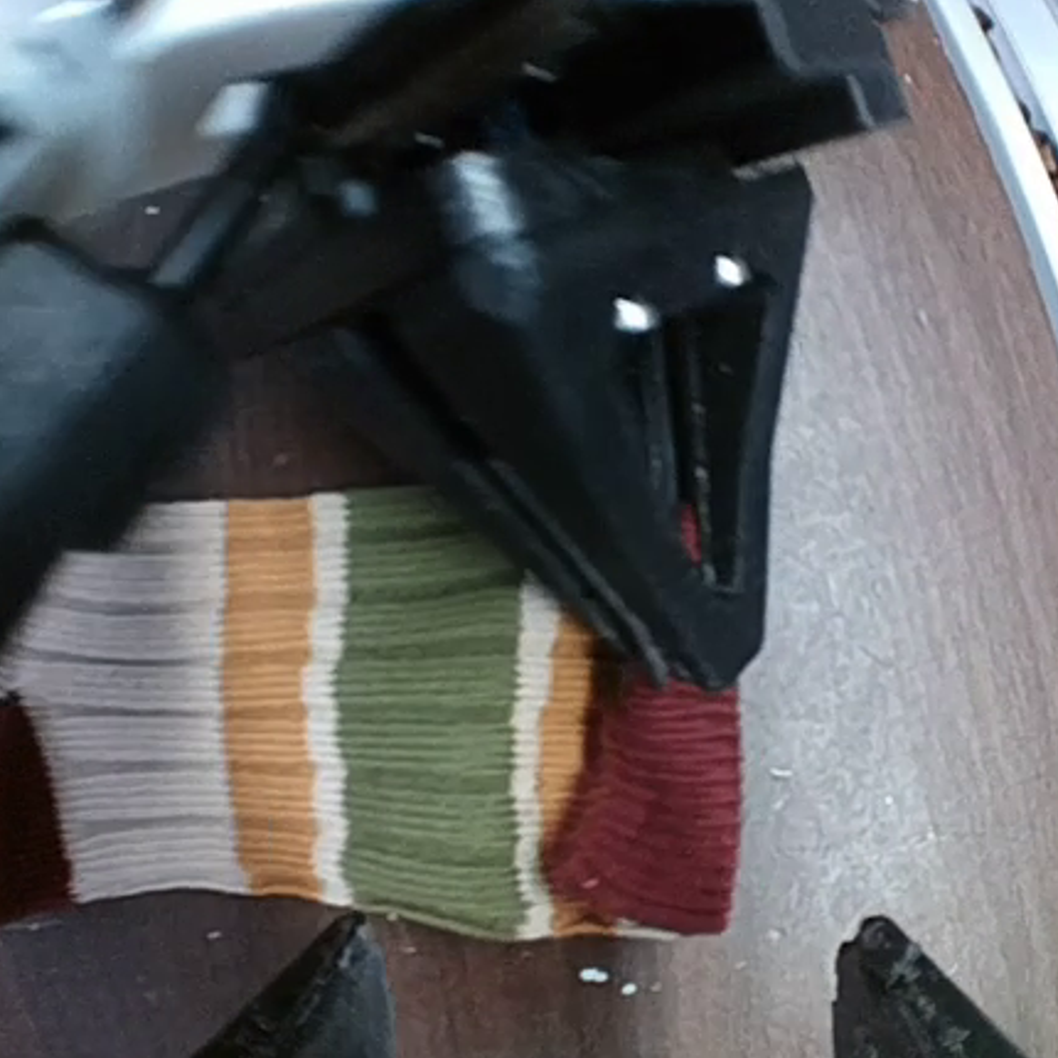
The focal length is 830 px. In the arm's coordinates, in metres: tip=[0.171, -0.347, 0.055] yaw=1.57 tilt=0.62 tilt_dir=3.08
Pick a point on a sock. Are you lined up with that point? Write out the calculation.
Sock: at (313, 700)
Going straight down, the gripper lands at: (605, 898)
Error right in the picture ≈ -0.052 m
Error up in the picture ≈ 0.032 m
Picture right, in the arm's axes = (cos(yaw), sin(yaw)) = (cos(1.57), sin(1.57)) = (0.001, 1.000)
Picture up, in the arm's axes = (-sin(yaw), cos(yaw)) = (-1.000, 0.001)
Move = error right × picture right + error up × picture up = -0.052 × (0.001, 1.000) + 0.032 × (-1.000, 0.001) = (-0.032, -0.052) m
Target = tip + move = (0.171, -0.347) + (-0.032, -0.052) = (0.139, -0.399) m
Length of the move = √((-0.032)² + (-0.052)²) = 0.061 m
Lined up (within 0.02 m)? 0.061 ≥ 0.02, so no
